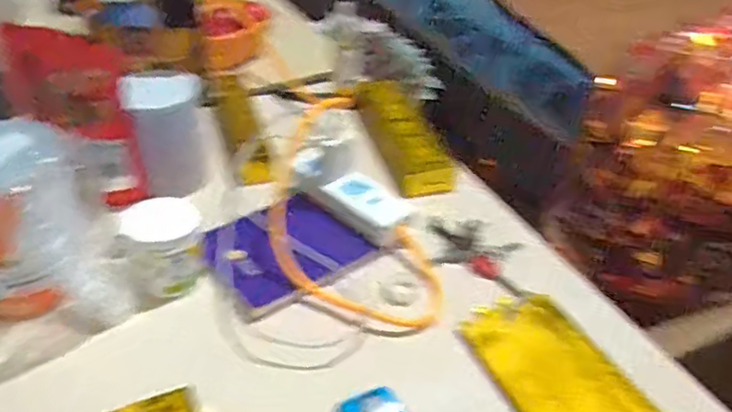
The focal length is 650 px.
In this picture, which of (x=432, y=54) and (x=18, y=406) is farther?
(x=432, y=54)

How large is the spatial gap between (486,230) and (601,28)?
76.2 cm

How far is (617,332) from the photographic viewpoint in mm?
675

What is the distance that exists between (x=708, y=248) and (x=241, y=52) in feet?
2.519

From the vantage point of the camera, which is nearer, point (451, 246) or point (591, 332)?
point (591, 332)

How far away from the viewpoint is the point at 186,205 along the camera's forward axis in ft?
2.246

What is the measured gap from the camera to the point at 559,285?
0.720 meters

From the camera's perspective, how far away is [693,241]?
0.954 m

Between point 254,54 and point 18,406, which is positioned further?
point 254,54

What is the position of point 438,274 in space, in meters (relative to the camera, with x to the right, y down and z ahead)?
(0.080, 0.076, 0.721)

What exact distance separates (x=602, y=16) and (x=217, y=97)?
2.750 ft

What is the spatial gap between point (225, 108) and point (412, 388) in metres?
0.517

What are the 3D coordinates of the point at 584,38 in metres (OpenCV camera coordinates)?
(0.457, -0.351, 1.360)

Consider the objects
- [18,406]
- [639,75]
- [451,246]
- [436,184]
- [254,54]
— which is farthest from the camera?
[254,54]

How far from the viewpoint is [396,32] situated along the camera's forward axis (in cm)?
175.5

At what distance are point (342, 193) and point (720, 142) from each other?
0.556 meters

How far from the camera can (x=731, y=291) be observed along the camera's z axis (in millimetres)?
915

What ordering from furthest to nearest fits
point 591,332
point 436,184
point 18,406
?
point 436,184 > point 591,332 > point 18,406

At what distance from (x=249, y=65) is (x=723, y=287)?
783 mm

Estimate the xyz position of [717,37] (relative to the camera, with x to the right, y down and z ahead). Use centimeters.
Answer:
(55.2, -26.5, 101.9)

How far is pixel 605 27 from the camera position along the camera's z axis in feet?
4.395

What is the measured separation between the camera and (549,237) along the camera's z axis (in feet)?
3.608

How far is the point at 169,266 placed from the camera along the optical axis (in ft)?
2.134
